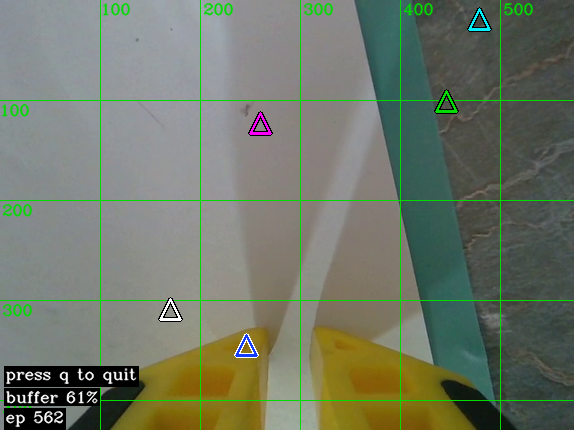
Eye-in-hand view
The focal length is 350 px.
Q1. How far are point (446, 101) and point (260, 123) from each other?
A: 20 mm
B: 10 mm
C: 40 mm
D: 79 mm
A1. C

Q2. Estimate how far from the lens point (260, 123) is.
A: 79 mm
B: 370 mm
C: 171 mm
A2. A

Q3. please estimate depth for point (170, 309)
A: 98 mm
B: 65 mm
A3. A

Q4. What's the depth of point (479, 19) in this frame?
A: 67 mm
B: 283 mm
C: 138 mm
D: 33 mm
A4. A

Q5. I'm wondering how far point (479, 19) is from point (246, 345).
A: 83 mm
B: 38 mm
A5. A

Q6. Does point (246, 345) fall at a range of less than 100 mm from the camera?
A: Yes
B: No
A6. A

